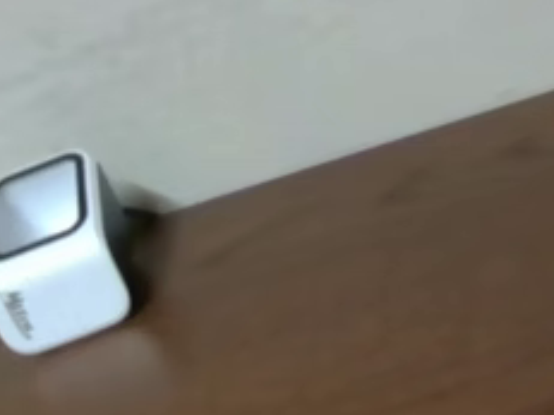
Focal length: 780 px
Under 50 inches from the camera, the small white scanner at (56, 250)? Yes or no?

Yes

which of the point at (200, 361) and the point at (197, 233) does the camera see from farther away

The point at (197, 233)

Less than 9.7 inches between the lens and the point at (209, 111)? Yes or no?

No

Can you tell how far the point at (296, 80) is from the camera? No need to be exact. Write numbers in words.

Twenty-three inches

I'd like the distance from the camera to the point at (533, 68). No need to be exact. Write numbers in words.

Twenty-two inches

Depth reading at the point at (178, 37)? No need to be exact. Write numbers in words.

Twenty-two inches

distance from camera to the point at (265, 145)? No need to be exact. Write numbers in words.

Twenty-four inches

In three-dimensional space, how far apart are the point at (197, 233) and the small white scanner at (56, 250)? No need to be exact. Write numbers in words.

Five inches

